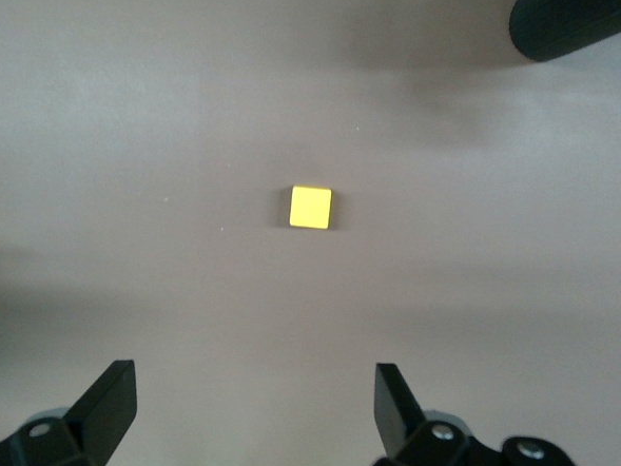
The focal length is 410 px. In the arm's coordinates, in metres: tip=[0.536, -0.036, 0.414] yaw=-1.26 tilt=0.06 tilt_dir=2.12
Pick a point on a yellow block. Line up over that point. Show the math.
Yellow block: pixel (310, 201)
Spot straight below the gripper: (293, 228)
Offset right in the image ≈ 0.024 m
Offset up in the image ≈ 0.042 m
Image right, in the arm's axes = (cos(yaw), sin(yaw)) = (cos(-1.26), sin(-1.26)) = (0.306, -0.952)
Image up, in the arm's axes = (-sin(yaw), cos(yaw)) = (0.952, 0.306)
Move = offset right * image right + offset up * image up = 0.024 * (0.306, -0.952) + 0.042 * (0.952, 0.306) = (0.047, -0.010) m
Target = tip + move = (0.536, -0.036) + (0.047, -0.010) = (0.583, -0.046) m
Length of the move = sqrt(0.047^2 + (-0.010)^2) = 0.048 m
Lined up to begin with (within 0.02 m)? 0.048 >= 0.02, so no
